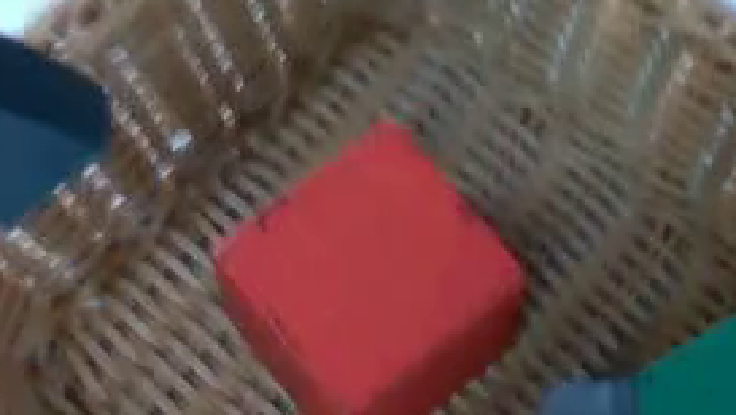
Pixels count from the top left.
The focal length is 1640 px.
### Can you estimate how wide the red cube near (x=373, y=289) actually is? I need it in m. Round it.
About 0.06 m.

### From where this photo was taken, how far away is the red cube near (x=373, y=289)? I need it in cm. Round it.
About 35 cm.

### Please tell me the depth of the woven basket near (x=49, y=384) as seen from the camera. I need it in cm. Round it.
About 38 cm.

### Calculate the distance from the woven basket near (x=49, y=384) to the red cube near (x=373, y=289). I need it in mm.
About 90 mm.

